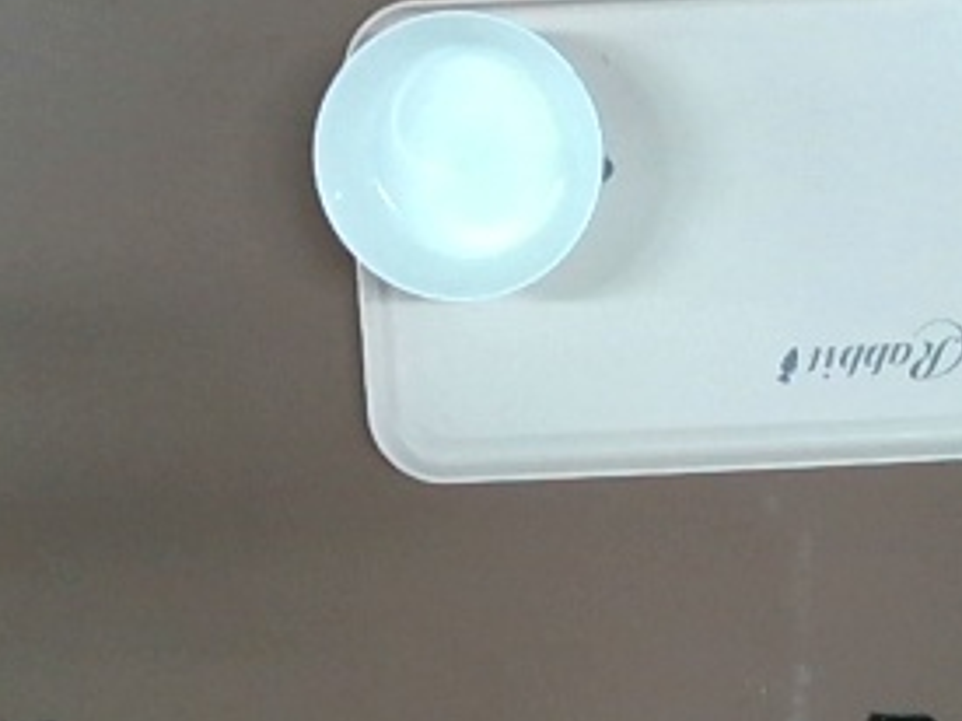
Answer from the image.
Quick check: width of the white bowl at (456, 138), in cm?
Maybe 11.9 centimetres.
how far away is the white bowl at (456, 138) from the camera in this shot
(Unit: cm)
The depth is 59.2 centimetres.
